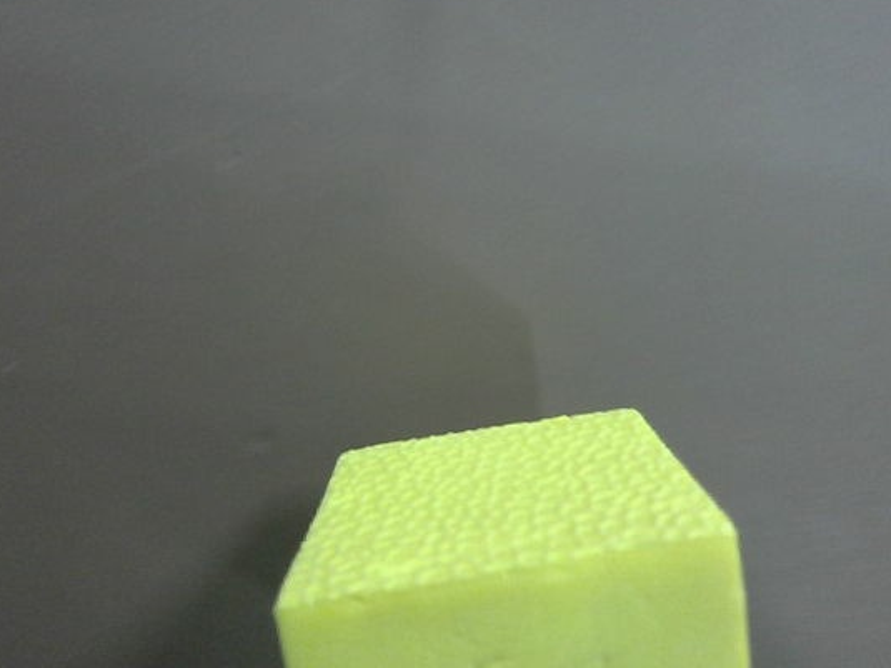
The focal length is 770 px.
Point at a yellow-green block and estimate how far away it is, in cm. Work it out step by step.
Position in the image: (555, 542)
Endpoints: (307, 538), (736, 538)
Apparent size = 736 - 307 = 429 px
Real size ~ 5.8 cm
Depth = focal length * real size / apparent size = 770 * 5.8 / 429 = 10.4 cm
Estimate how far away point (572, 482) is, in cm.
11.5
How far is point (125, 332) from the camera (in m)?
0.186
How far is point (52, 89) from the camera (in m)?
0.182
